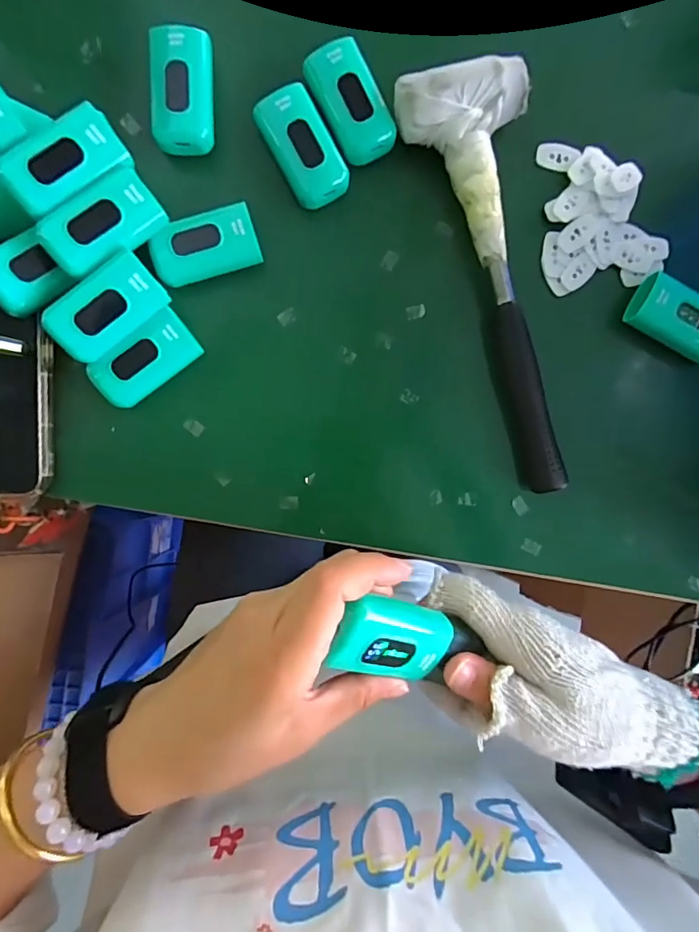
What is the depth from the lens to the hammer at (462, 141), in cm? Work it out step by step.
Edge pixels: (490, 56), (531, 491)
Physical size parallel to the image plane ≈ 28.5 cm
Apparent size = √((531 - 490)² + (491 - 56)²) = 437 px
Focal length ≈ 480 px
Depth = focal length × physical size / apparent size = 480 × 28.5 / 437 = 31.3 cm
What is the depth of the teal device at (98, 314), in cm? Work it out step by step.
Edge pixels: (57, 344), (149, 272)
Physical size parallel to the image plane ≈ 6.8 cm
Apparent size = √((149 - 57)² + (344 - 272)²) = 117 px
Depth = focal length × physical size / apparent size = 480 × 6.8 / 117 = 27.9 cm
